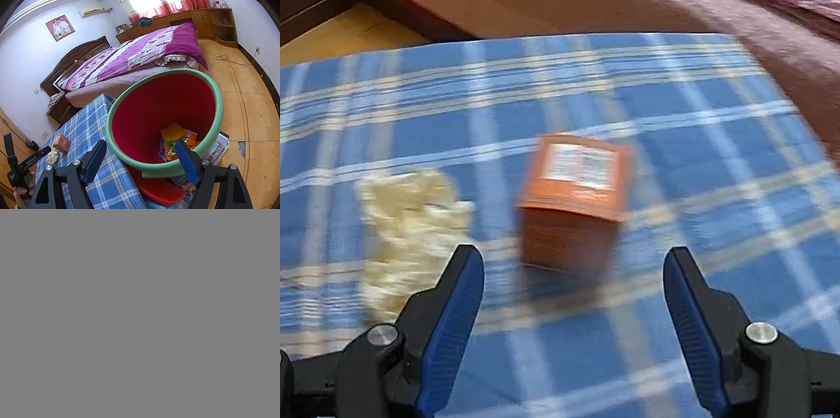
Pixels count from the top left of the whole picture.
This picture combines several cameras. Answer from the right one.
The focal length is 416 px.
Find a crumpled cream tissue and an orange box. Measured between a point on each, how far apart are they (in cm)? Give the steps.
Crumpled cream tissue: pixel (407, 229), depth ≈ 16.5 cm
Orange box: pixel (573, 200), depth ≈ 16.6 cm
Gap in the image plane ≈ 7.2 cm
Depth gap = 16.6 − 16.5 = 0.1 cm
Total distance = √(gap in the image plane² + depth gap²) = √(7.2² + 0.1²) = 7.2 cm
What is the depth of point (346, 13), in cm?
142.5
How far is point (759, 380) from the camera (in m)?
0.065
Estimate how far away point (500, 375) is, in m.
0.159
